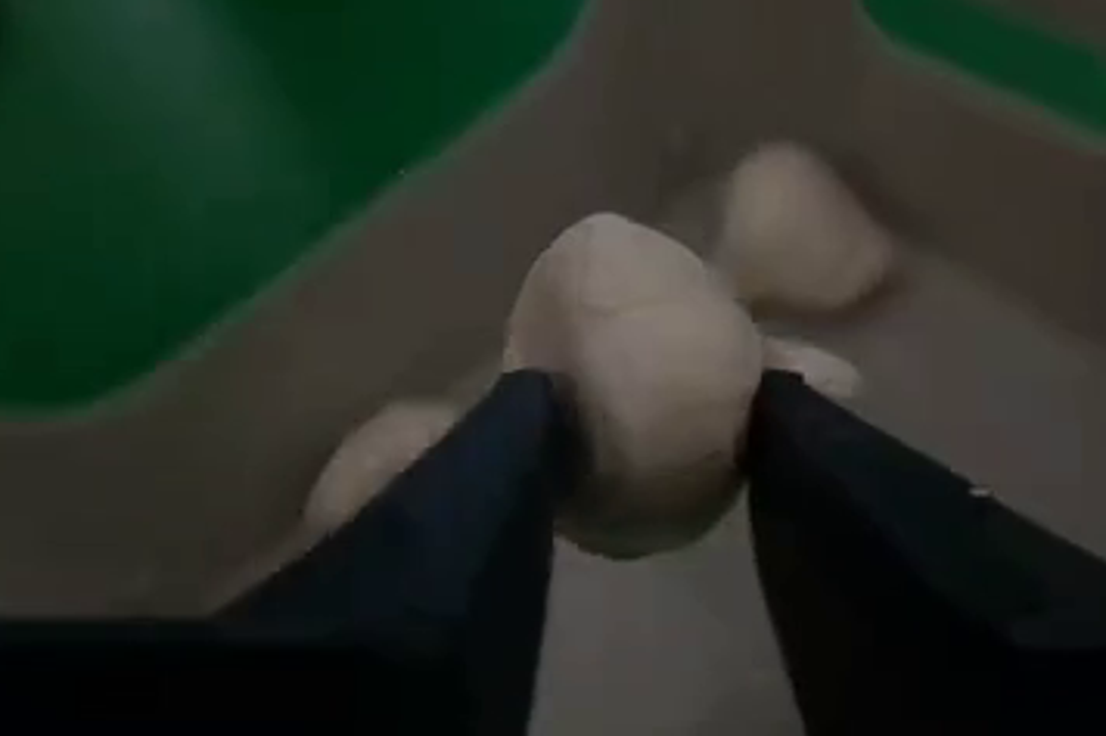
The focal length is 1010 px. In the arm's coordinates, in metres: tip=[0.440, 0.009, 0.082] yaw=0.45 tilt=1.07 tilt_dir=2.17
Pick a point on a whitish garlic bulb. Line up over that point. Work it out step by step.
Whitish garlic bulb: at (632, 408)
Going straight down, the gripper lands at: (660, 413)
Offset right in the picture ~ 0.000 m
Offset up in the picture ~ -0.008 m
Picture right, in the arm's axes = (cos(yaw), sin(yaw)) = (cos(0.45), sin(0.45)) = (0.900, 0.435)
Picture up, in the arm's axes = (-sin(yaw), cos(yaw)) = (-0.435, 0.900)
Move = offset right * picture right + offset up * picture up = 0.000 * (0.900, 0.435) + (-0.008) * (-0.435, 0.900) = (0.003, -0.007) m
Target = tip + move = (0.440, 0.009) + (0.003, -0.007) = (0.443, 0.002) m
Length of the move = sqrt(0.003**2 + (-0.007)**2) = 0.008 m
Lined up already (within 0.02 m)? 0.008 < 0.02, so yes
